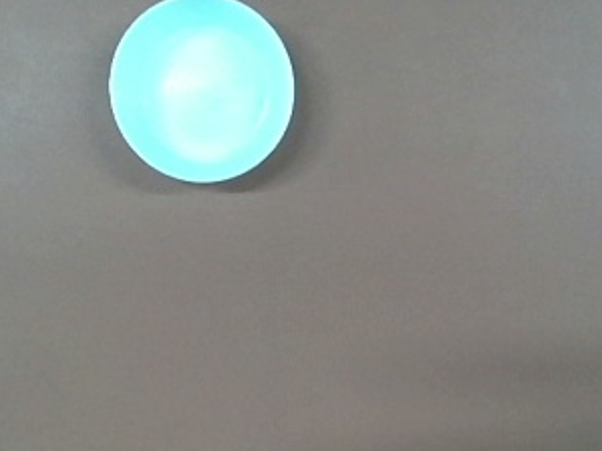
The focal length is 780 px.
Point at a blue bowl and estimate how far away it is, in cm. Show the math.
Position in the image: (200, 73)
Opposite edges: (109, 87), (292, 87)
Apparent size = 292 - 109 = 183 px
Physical size ~ 12.0 cm
Distance from the camera = focal length * physical size / apparent size = 780 * 12.0 / 183 = 51.1 cm
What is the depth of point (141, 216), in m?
0.562
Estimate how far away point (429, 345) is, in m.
0.584
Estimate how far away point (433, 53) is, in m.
0.548
